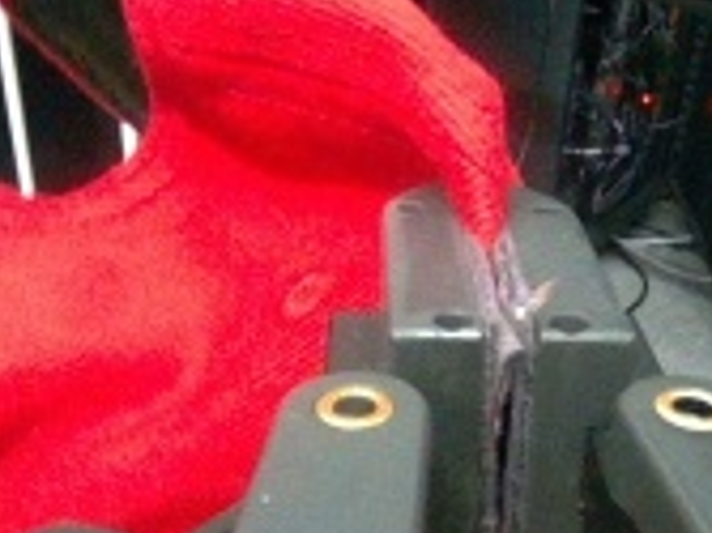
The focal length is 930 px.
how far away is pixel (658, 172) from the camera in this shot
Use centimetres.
216.9
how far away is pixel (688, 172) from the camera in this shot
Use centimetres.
208.9
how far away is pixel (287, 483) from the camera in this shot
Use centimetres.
6.4
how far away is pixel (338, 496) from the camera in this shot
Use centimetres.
6.3
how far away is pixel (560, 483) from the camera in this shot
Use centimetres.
8.3
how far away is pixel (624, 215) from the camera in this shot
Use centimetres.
213.6
